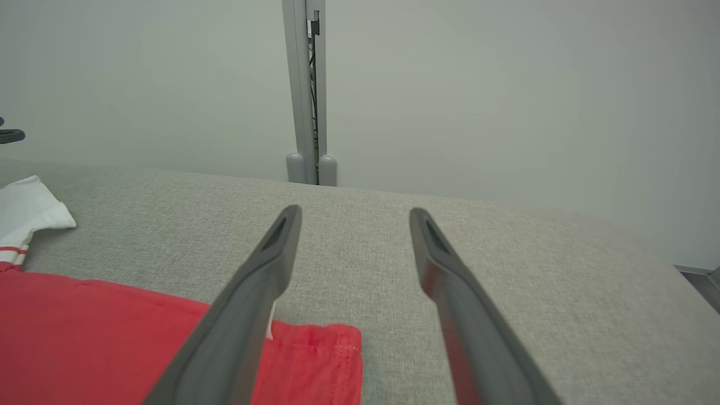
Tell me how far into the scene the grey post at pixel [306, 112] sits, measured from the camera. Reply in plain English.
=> The grey post at pixel [306, 112] lies at roughly 527 mm from the camera.
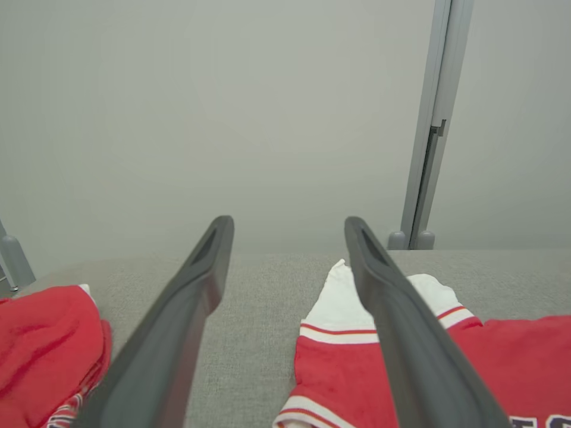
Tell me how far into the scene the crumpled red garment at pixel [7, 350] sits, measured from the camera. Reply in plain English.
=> The crumpled red garment at pixel [7, 350] lies at roughly 229 mm from the camera.
